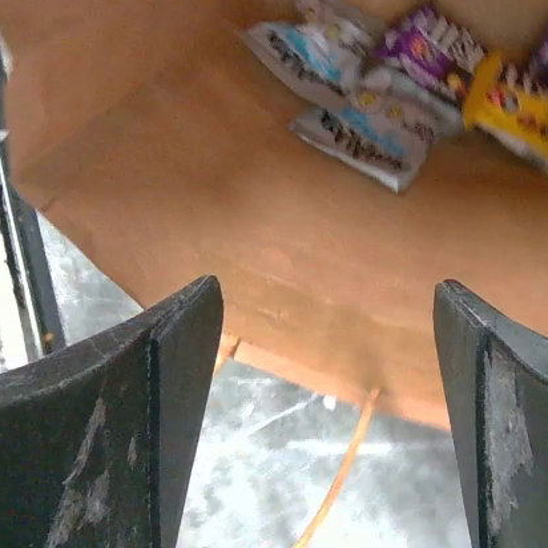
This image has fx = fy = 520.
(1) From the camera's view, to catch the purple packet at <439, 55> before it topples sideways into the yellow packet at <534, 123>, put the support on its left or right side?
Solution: right
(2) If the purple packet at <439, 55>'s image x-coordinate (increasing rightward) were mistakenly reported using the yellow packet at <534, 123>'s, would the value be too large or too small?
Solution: too large
